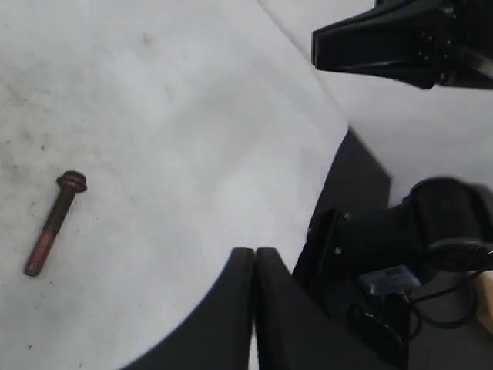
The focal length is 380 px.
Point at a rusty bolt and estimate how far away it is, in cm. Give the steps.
Pixel: (54, 224)
Edge pixels: (24, 270), (78, 172)
Apparent span = sqrt((78 - 24)^2 + (270 - 172)^2) = 112 px
Physical span: about 7.5 cm
Depth = focal length * physical span / apparent span = 380 * 7.5 / 112 = 25.4 cm
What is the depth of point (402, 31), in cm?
23.2
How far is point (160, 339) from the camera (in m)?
0.277
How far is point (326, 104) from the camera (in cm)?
69.7
